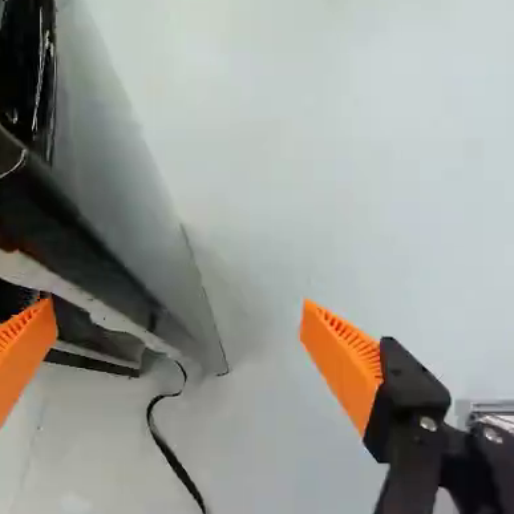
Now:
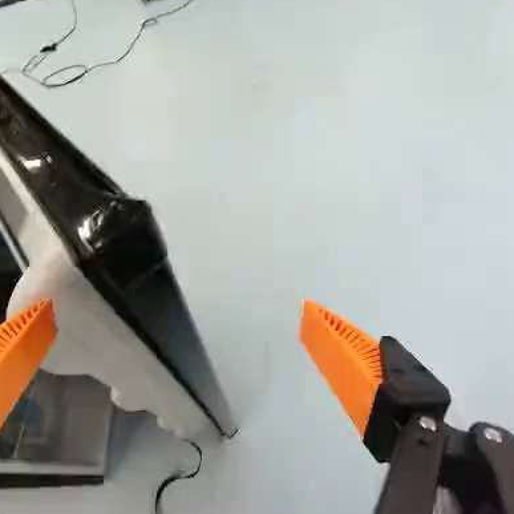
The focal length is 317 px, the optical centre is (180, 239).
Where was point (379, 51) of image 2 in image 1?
out of view
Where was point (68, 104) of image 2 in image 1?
[116, 5]
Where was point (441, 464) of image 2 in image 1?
on the gripper
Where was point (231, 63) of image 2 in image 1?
out of view
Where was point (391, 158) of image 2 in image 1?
[483, 96]
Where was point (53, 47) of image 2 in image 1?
out of view
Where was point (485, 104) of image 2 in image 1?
out of view
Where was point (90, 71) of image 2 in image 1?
out of view
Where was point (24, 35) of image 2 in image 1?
out of view
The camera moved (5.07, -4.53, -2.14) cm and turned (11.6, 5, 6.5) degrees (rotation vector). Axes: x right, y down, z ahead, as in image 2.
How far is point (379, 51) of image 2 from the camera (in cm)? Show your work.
Match in image 1: out of view, so can't triangulate
Depth by eye ≈ 168.3 cm
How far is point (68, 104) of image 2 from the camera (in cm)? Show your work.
Match in image 1: (116, 5)
Lens distortion: small
With the camera's turn undone = (116, 5) rotated by (-11.6, -5, -6.5) degrees = (75, 97)
Parallax in x = 75 - 68 = 7 px, too small to triangulate
Depth by eye ≈ 193.2 cm
